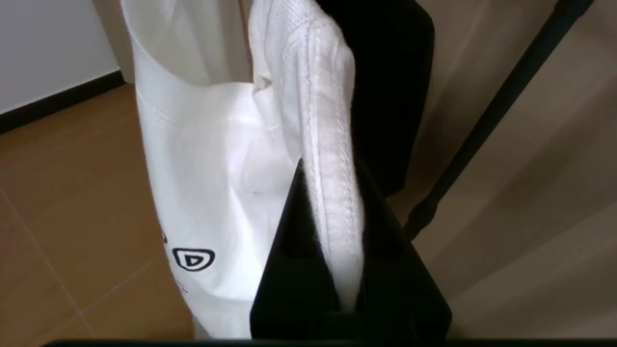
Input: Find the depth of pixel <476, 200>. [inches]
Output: Depth: 27.1in.
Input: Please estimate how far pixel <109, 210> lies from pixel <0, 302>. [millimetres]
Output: Close to 405mm.
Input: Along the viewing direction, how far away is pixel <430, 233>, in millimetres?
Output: Approximately 865mm.
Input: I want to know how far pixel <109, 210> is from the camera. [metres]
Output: That's 1.204m.
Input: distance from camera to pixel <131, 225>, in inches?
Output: Roughly 46.6in.
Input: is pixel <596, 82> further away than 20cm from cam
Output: Yes.
